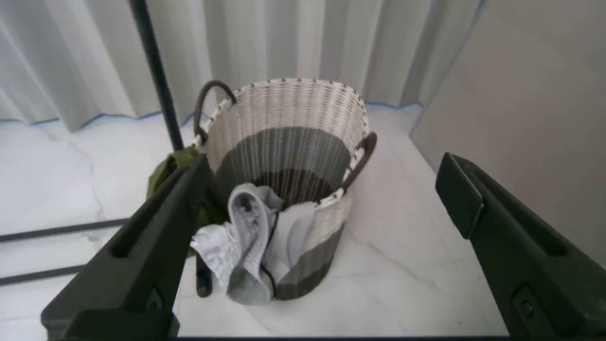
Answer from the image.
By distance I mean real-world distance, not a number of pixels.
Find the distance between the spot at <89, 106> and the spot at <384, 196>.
about 123.9 cm

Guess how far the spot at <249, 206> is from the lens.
about 45.0 cm

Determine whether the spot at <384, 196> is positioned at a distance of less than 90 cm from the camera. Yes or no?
no

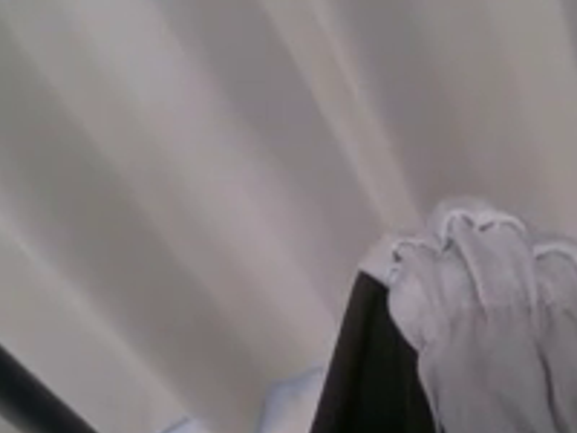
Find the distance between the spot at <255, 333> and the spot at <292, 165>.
about 34.0 cm

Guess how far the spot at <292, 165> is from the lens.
about 117.0 cm

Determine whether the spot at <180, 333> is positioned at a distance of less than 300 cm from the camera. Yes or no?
yes

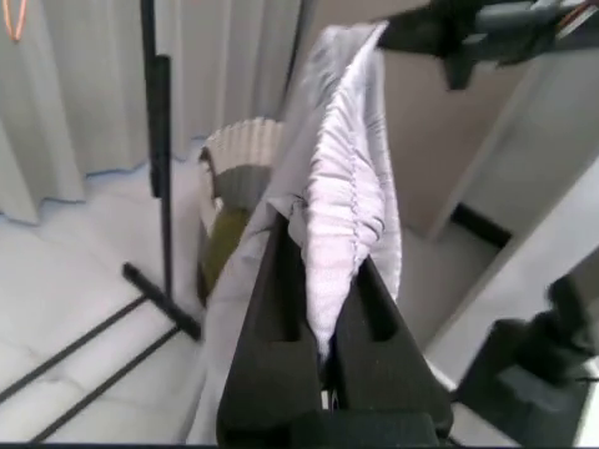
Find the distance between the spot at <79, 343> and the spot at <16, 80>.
about 72.1 cm

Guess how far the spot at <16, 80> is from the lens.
about 101.8 cm

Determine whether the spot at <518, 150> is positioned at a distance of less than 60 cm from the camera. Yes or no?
no

